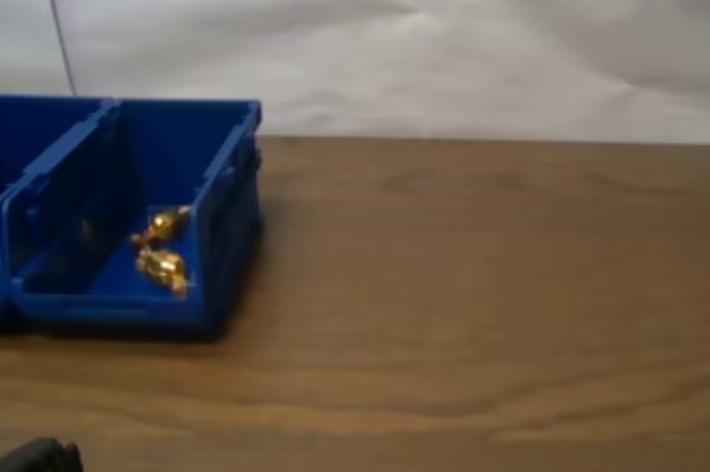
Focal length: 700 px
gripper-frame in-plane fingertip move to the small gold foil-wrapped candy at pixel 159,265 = 15.9 cm to the left, 14.3 cm down
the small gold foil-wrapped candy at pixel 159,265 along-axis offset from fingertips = 28.4 cm
